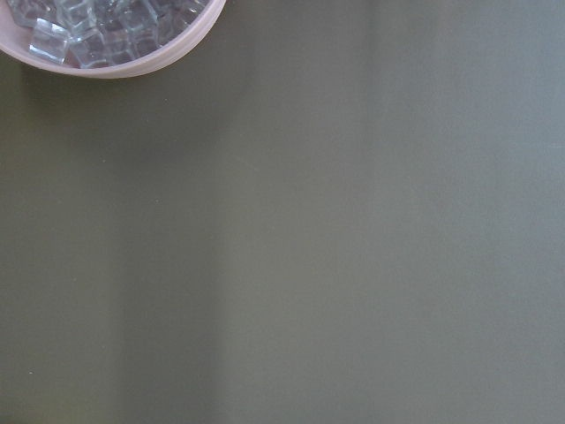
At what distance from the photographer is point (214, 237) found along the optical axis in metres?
0.353

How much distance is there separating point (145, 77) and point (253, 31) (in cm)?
10.0

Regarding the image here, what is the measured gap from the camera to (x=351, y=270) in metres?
0.353

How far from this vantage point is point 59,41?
0.955ft

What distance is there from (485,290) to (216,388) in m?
0.249

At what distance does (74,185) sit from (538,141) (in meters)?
0.399

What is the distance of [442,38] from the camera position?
343mm

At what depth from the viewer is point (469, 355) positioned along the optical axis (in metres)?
0.355

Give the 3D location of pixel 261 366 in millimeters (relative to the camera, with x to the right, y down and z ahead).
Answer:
(-19, 136, 358)

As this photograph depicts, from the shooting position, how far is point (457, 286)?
1.156 feet

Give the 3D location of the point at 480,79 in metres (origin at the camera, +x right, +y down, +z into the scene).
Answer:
(0.166, -0.111, 0.344)

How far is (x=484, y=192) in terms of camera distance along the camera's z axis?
0.348m

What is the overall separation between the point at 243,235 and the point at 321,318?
99 millimetres

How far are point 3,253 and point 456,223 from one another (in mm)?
395

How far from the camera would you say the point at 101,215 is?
1.161ft

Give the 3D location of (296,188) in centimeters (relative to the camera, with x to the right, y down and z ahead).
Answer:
(1.1, -1.9, 35.0)

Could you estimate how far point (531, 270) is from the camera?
1.150ft

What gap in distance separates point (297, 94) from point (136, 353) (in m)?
0.265
